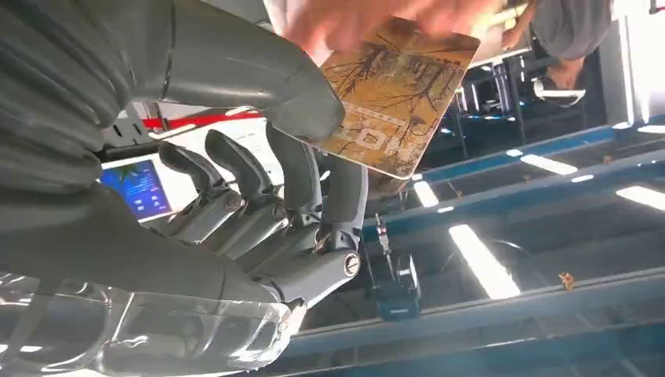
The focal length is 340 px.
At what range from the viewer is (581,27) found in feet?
5.48

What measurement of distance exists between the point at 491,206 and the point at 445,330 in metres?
2.17

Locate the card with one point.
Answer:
[391, 89]

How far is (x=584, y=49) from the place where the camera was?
67.65 inches

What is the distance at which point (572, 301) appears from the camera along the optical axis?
2114mm

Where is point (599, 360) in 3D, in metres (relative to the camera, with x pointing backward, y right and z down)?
(-1.946, 1.541, 0.984)

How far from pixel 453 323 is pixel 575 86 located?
1594 millimetres

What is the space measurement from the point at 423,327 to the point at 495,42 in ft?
6.97

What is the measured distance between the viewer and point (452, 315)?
2244 mm

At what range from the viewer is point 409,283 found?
84.31 inches

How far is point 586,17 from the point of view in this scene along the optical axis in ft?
5.44

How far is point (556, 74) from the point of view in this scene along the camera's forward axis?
1824 millimetres

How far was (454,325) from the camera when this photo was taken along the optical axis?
2257 millimetres

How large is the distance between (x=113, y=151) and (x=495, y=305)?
2269mm

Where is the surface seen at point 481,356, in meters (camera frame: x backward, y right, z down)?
(-2.050, 0.904, 1.006)
